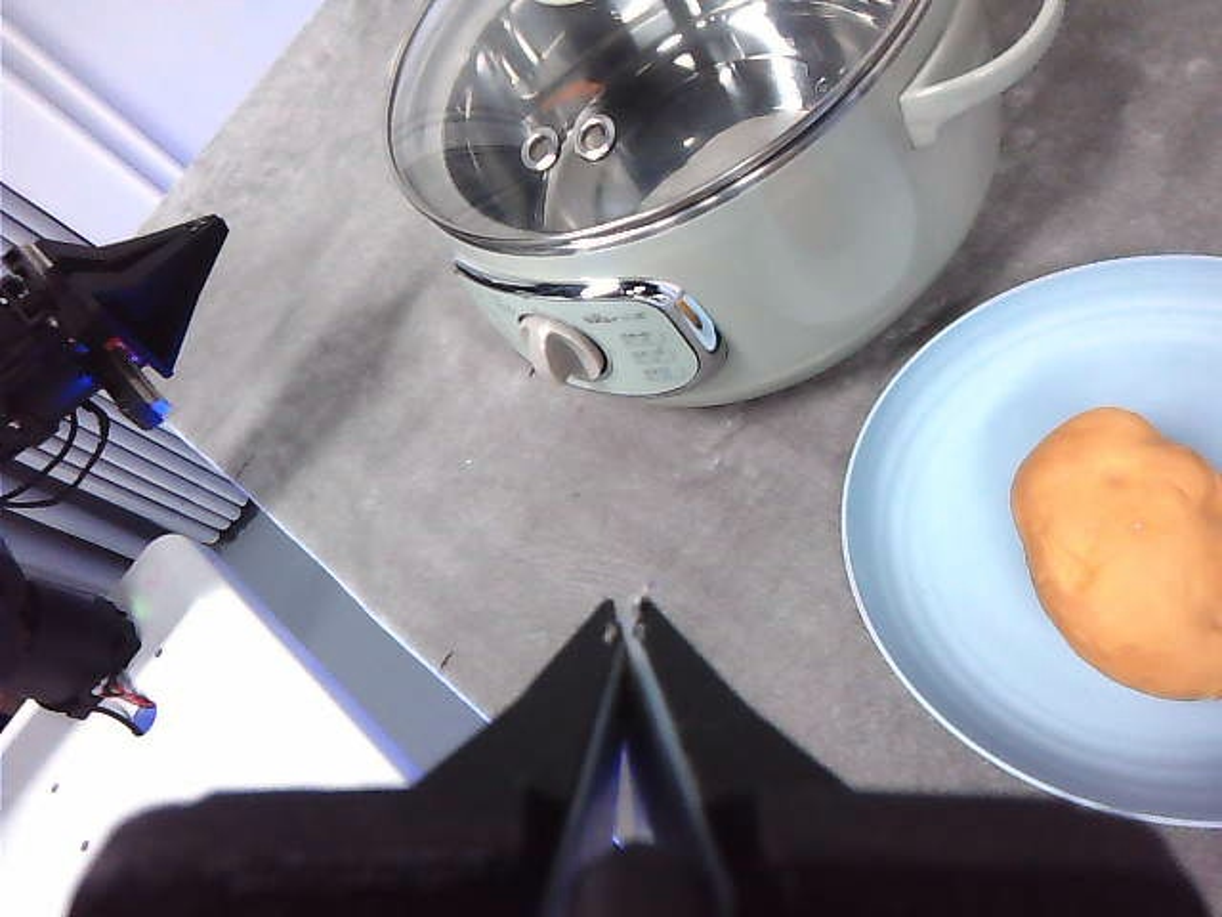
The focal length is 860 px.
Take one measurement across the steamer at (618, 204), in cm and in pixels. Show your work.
True size ≈ 23.1 cm
Opposite edges: (411, 204), (982, 204)
Size in the image = 982 − 411 = 571 px
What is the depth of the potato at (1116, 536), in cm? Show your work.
True size ≈ 8.5 cm
Opposite edges: (1116, 407), (1116, 679)
Size in the image = 679 − 407 = 272 px
Distance from the camera = focal length × true size ÷ size in the image = 860 × 8.5 ÷ 272 = 26.9 cm
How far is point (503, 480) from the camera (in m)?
0.447
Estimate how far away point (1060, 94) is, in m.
0.403
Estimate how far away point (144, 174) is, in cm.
134.3
